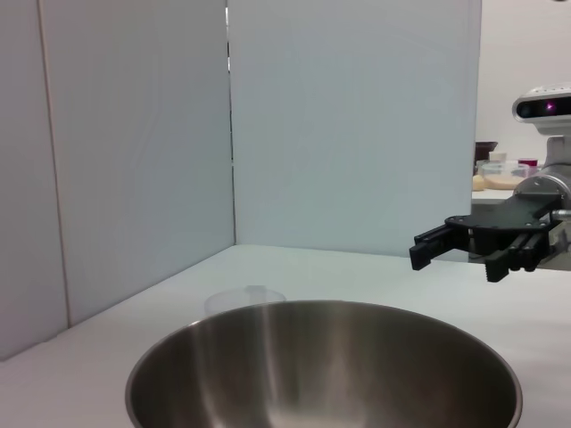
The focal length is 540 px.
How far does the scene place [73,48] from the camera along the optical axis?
1.936ft

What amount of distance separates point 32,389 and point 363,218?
0.550 meters

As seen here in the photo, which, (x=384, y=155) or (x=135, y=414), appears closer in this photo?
(x=135, y=414)

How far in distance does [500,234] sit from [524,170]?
1.607 m

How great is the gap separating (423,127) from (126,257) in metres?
0.469

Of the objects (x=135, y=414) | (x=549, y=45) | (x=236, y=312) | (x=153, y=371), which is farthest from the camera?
(x=549, y=45)

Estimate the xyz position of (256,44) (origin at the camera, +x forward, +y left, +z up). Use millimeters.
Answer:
(886, 37, 280)

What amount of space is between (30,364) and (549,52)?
7.956ft

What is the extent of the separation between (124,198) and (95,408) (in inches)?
11.73

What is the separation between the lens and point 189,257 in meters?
0.833

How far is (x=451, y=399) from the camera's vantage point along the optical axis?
1.159 ft

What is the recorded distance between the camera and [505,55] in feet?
7.877

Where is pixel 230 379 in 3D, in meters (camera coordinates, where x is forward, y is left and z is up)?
(0.396, 0.036, -0.119)

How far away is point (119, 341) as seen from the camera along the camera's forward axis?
582 mm

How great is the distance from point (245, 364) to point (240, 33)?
2.088 ft

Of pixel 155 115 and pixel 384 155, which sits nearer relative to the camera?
pixel 155 115

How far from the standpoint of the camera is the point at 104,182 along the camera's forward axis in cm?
64.9

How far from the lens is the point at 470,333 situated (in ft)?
1.889

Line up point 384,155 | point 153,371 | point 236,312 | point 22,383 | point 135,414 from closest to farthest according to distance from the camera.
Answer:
point 135,414 → point 153,371 → point 236,312 → point 22,383 → point 384,155

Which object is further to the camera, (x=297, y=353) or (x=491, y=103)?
(x=491, y=103)

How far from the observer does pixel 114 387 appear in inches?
19.07

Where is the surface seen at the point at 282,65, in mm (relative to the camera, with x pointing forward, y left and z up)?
(878, -5, 243)

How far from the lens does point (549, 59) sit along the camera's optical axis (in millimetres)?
2338
